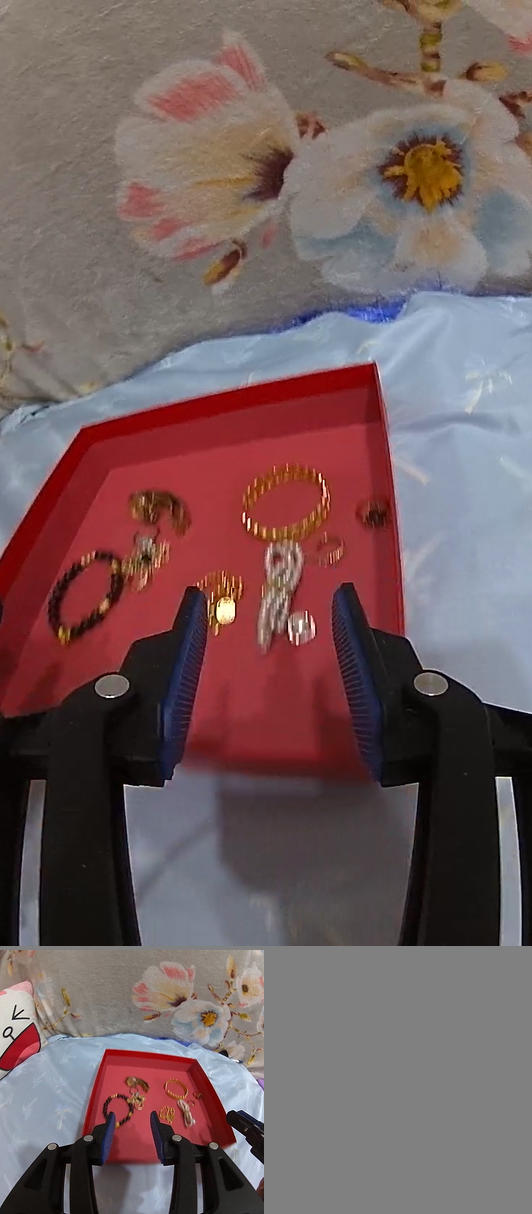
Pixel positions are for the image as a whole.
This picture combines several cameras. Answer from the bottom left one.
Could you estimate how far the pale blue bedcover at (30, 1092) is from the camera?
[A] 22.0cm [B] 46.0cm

[A] 22.0cm

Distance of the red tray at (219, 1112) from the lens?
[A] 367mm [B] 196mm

[B] 196mm

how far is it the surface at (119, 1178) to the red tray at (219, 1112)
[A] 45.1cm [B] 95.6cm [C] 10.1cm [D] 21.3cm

[D] 21.3cm

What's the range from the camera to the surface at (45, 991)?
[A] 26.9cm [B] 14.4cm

[A] 26.9cm

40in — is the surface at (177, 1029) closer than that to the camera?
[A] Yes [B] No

[A] Yes

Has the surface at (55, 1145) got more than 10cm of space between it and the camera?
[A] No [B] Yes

[A] No

